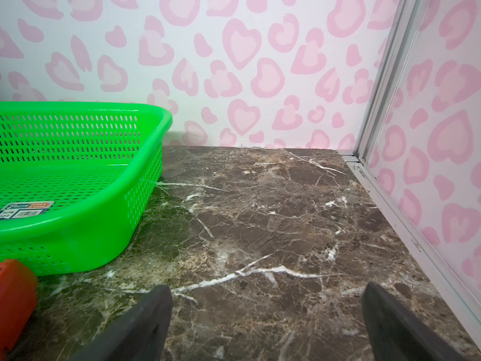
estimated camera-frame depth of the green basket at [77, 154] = 34.9 centimetres.
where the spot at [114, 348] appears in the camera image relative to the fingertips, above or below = Below.
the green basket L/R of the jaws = Left.
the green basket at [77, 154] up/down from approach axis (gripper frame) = Down 3.0 centimetres.
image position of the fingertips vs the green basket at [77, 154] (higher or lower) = Lower.
